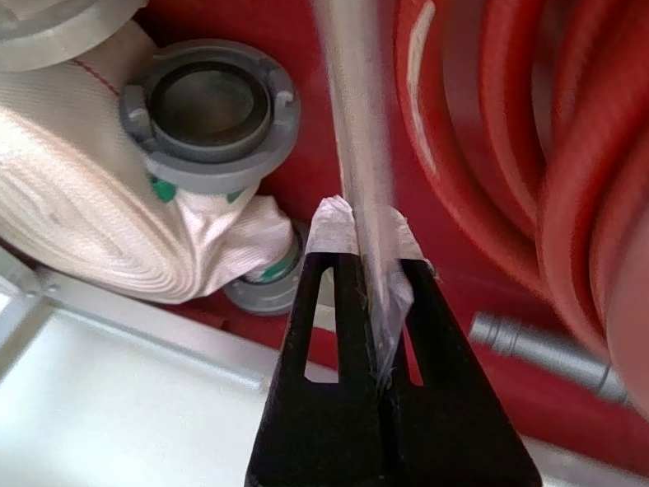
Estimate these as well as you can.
(1) I'm trying to tell which is farther from the camera, the spot at (125, 107) or the spot at (66, 377). Answer in a sentence.
Solution: Measured from the camera, the farther of the spot at (125, 107) and the spot at (66, 377) is the spot at (66, 377).
(2) In this picture, how far from the camera is the spot at (32, 180)? Answer in a sentence.
Solution: The distance between the lens and the spot at (32, 180) is 0.339 metres.
(3) Looking at this photo, is the spot at (225, 283) or the spot at (72, 147) farther from where the picture was taken? Answer in a sentence.
Solution: Of the spot at (225, 283) and the spot at (72, 147), the one with the larger depth is the spot at (225, 283).
(4) Check: the spot at (184, 372) nearer than 0.3 metres to camera?
Solution: No
(5) What is the Euclidean distance between the spot at (125, 107) and the spot at (66, 377)? Answer in a sentence.
Solution: Taking depth into account, the spot at (125, 107) and the spot at (66, 377) are 0.299 metres apart.
